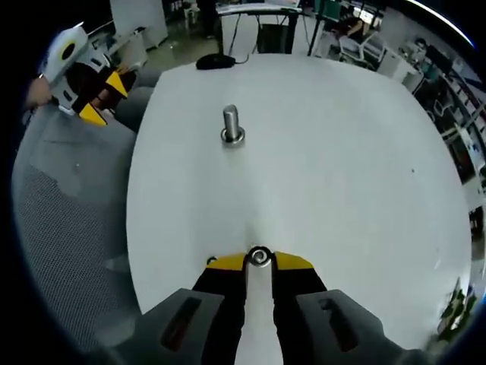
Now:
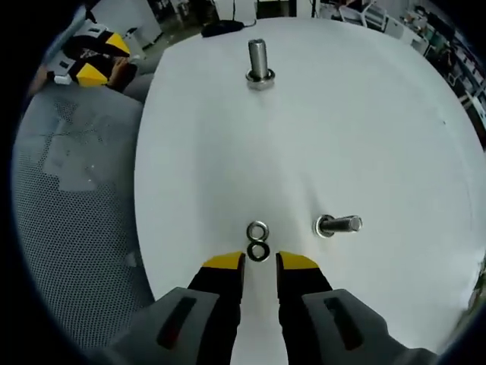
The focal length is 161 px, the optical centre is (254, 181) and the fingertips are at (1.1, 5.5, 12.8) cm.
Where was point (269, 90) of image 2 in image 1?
[240, 148]
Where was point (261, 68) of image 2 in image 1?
[233, 131]
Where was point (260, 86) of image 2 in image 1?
[232, 145]
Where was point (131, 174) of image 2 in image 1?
[124, 194]
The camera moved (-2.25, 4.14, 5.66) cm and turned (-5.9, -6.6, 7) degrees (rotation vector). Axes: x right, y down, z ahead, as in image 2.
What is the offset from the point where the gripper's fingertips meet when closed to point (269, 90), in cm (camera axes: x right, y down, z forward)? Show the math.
In image 1: (240, 148)
Lens distortion: too large to triangulate
Estimated depth ≈ 17.9 cm
Right of the camera ≈ 2.0 cm
Down from the camera ≈ -11.6 cm
From the fingertips = (right, down, depth) - fingertips = (2.0, -11.6, 17.9) - (1.1, 5.5, 12.8) = (0.9, -17.1, 5.1) cm
Between the fingers? no
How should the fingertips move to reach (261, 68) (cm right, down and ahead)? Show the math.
In image 1: (233, 131)
Lens distortion: too large to triangulate
Estimated depth ≈ 15.3 cm
Right of the camera ≈ 0.8 cm
Down from the camera ≈ -13.2 cm
From the fingertips = (right, down, depth) - fingertips = (0.8, -13.2, 15.3) - (1.1, 5.5, 12.8) = (-0.3, -18.7, 2.5) cm
Between the fingers? no
